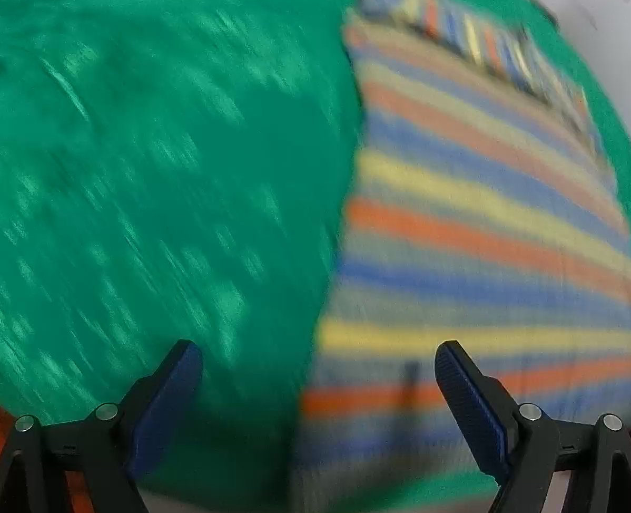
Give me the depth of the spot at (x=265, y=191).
13.0 centimetres

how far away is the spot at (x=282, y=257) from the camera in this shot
12.3 centimetres

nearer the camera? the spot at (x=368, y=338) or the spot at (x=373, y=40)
the spot at (x=368, y=338)

